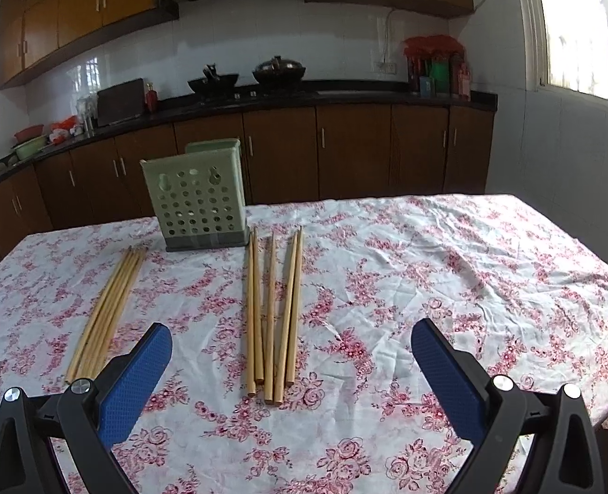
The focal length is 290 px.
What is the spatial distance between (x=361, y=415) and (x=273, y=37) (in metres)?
2.114

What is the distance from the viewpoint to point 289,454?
169mm

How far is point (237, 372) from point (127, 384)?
174 mm

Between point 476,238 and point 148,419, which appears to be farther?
point 476,238

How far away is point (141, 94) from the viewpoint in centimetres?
161.6

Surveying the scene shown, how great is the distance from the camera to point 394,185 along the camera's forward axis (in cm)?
164.6

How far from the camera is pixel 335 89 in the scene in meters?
1.822

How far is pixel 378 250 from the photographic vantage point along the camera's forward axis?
39.4cm

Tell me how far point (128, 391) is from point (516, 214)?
666 mm

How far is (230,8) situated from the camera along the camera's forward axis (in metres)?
1.439

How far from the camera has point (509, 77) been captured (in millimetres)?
1182

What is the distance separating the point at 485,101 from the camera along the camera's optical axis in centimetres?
143.7

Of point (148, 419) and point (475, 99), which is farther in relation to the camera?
point (475, 99)

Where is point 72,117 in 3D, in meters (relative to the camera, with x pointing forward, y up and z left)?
(1.595, 1.047, 1.863)

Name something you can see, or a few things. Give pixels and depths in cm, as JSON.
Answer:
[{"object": "table", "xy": [480, 288], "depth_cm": 30.1}, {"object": "green perforated utensil holder", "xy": [197, 199], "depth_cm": 36.8}]

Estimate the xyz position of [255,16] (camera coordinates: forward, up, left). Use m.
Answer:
(1.495, 1.585, 0.318)

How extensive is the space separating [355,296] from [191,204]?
246 mm

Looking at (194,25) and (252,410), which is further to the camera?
(194,25)
